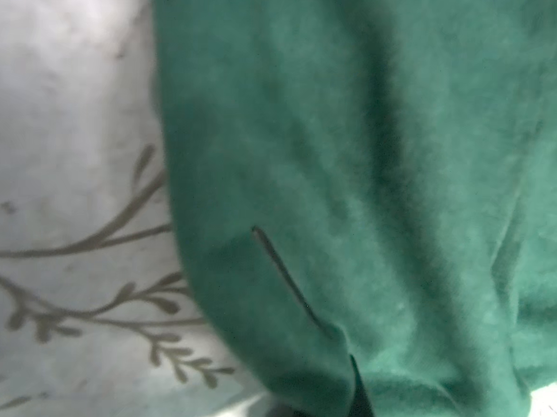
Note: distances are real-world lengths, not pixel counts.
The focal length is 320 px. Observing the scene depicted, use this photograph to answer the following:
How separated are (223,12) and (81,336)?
74mm

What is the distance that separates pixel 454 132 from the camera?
6.8cm

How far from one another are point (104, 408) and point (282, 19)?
0.316 ft

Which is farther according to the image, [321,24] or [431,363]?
[431,363]

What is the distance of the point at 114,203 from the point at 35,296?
2.4 cm

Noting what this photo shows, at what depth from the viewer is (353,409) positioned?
72 millimetres

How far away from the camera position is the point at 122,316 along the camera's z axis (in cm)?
8.4

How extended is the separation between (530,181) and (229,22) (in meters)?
0.08

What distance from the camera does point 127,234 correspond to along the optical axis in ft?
0.25

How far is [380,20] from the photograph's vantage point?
0.188ft

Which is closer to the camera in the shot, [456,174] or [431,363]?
[456,174]

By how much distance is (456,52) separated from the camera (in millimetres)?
64

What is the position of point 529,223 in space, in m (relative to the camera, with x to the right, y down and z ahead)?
(0.073, 0.004, 0.083)

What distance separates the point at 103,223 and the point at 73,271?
0.01m

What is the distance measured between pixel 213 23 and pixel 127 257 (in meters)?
0.05

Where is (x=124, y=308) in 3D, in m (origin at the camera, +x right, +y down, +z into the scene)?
(-0.035, 0.021, 0.083)

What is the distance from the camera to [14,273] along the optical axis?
0.245ft

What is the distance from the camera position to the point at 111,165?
71 millimetres

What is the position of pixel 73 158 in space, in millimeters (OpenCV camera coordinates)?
(-39, -9, 70)

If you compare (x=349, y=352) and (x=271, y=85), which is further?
(x=349, y=352)

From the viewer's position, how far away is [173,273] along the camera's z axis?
0.08 m
